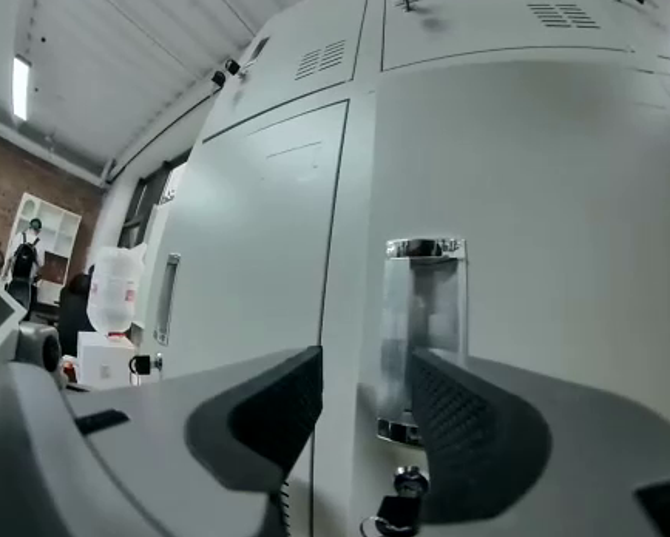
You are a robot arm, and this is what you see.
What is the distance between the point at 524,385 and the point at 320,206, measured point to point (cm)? around 16.1 centimeters
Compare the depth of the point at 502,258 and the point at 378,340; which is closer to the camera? the point at 502,258
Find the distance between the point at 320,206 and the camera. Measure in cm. around 17.4 centimeters
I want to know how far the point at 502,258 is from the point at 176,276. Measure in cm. around 32.1 centimeters
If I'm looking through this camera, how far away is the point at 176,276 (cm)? around 26.2 centimeters
